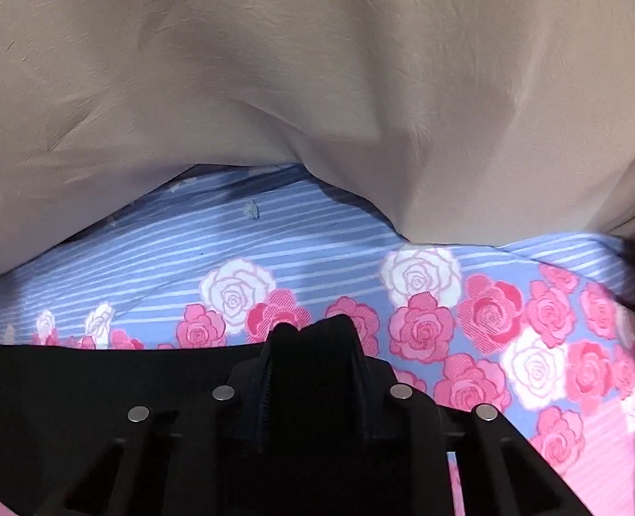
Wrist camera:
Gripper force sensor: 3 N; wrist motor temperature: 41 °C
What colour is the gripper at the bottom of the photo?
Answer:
The gripper is black, with silver-coloured round fasteners.
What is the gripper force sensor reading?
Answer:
3 N
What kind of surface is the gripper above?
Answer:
It is above a piece of fabric printed with stripes and roses, which looks like bedding.
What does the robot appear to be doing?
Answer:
It seems to be handling or arranging fabric, perhaps making a bed, though the exact task isn't certain.
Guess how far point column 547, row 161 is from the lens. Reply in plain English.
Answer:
Estimated at 0.093 meters.
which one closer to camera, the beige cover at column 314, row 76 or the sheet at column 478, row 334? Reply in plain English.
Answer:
The closer one is the beige cover.
